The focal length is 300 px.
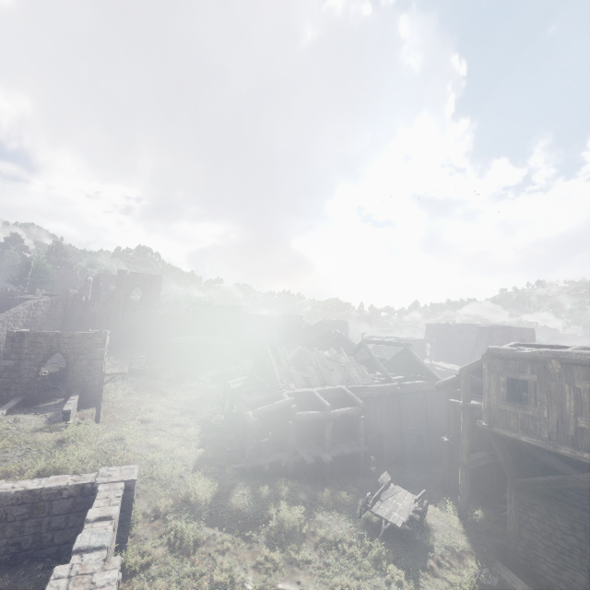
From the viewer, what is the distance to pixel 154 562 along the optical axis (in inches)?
386

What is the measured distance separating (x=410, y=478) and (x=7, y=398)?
91.4ft

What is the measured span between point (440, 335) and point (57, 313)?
6164cm

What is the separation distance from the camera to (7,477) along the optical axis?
12.8 metres

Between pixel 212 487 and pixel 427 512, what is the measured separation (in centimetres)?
1069

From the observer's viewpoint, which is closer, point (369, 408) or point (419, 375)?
point (369, 408)

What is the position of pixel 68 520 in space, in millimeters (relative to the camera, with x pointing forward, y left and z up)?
(9789, 7510, -7479)

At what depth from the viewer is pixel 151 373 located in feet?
106

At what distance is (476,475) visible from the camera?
18.2 metres

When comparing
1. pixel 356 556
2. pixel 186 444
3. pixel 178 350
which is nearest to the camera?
pixel 356 556

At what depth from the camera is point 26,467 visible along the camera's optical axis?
13.4 metres

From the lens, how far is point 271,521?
12.2m

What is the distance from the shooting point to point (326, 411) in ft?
58.3

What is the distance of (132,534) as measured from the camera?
10.9 metres

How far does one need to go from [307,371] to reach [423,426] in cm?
985

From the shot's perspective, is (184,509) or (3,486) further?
(184,509)

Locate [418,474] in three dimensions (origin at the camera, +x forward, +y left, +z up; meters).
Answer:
(19.42, -8.16, -11.80)

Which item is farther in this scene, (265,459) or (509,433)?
(265,459)

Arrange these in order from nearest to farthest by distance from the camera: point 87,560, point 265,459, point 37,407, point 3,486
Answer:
point 87,560, point 3,486, point 265,459, point 37,407

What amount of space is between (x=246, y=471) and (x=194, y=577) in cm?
606

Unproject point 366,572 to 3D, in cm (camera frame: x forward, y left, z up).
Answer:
(1058, -256, -997)

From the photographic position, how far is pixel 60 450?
14.8 meters

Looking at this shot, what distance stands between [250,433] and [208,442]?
5.10 m
